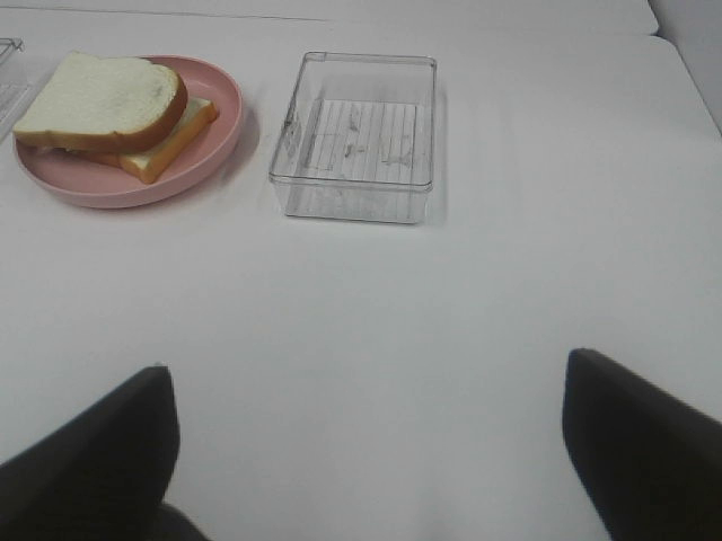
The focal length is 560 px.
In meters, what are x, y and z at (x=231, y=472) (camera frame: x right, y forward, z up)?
(-0.078, 0.342, -0.135)

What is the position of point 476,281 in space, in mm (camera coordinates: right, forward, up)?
(88, 432, -25)

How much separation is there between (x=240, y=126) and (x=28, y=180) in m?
0.193

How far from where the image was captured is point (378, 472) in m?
0.340

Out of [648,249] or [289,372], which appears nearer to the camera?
[289,372]

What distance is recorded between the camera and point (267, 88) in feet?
1.961

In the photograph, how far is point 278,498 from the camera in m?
0.332

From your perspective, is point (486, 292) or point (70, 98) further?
point (70, 98)

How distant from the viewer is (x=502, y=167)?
20.28 inches

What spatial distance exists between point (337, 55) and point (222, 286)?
0.868 ft

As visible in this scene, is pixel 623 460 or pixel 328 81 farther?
pixel 328 81

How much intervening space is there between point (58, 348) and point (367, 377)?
0.714 ft

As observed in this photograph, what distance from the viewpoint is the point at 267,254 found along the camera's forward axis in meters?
0.453

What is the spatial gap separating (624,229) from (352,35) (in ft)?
1.250

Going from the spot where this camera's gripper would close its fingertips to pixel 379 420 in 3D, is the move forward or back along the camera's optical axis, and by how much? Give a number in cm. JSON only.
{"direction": "forward", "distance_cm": 24.1}

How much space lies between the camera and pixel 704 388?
37.3cm

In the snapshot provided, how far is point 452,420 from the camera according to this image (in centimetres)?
36.0

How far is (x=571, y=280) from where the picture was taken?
0.431 metres

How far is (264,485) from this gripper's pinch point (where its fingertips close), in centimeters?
24.9

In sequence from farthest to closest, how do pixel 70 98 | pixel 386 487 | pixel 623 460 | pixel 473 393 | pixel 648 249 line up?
pixel 70 98
pixel 648 249
pixel 473 393
pixel 386 487
pixel 623 460

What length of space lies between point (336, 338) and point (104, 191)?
253 millimetres

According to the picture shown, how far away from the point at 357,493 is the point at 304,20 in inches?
21.70

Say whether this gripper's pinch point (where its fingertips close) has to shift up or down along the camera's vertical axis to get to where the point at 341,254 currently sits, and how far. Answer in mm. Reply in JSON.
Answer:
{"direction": "up", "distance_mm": 27}

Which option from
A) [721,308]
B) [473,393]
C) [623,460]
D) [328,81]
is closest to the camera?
[623,460]

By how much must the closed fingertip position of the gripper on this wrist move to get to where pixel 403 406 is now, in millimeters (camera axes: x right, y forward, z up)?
(27, 247, -71)

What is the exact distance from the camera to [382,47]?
0.645 metres

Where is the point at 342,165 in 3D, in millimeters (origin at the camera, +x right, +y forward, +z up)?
(-18, 520, 78)
